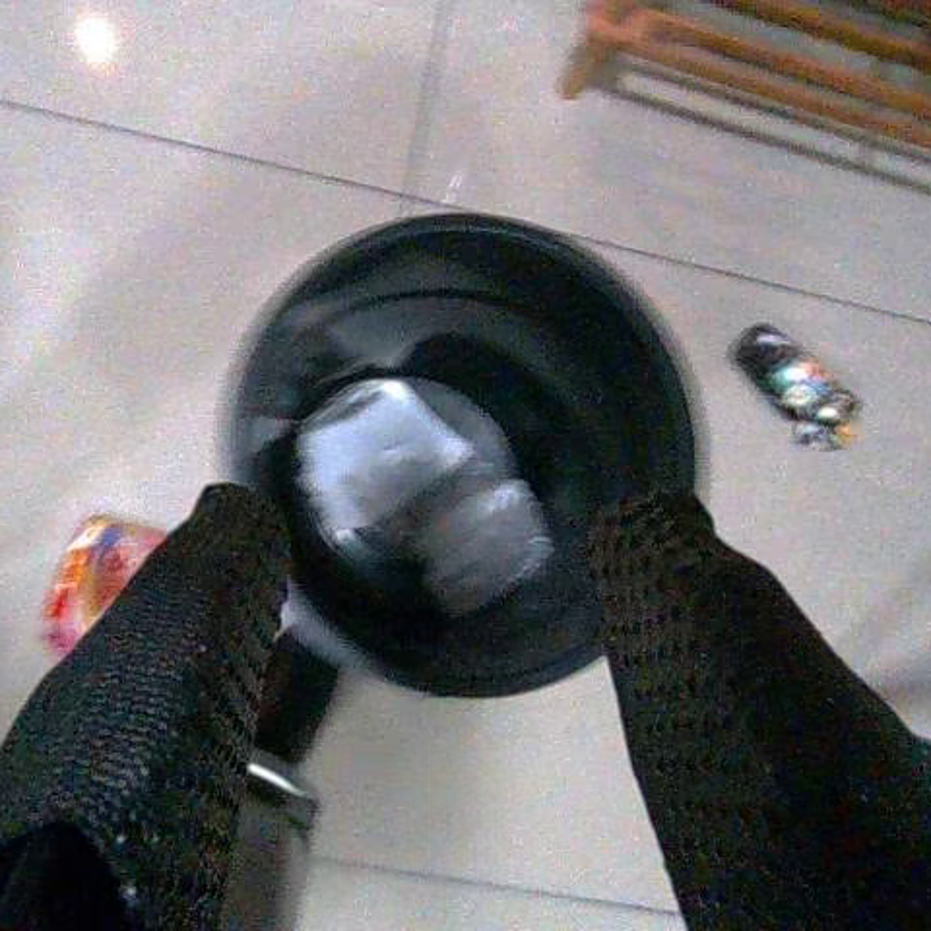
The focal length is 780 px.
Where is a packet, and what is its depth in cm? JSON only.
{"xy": [92, 575], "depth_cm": 58.6}
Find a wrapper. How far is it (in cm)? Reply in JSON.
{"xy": [798, 385], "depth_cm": 67.0}
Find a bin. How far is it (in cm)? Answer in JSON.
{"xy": [648, 417], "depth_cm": 43.1}
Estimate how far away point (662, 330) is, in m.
0.405
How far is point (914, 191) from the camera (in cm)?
70.8
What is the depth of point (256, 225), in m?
0.645
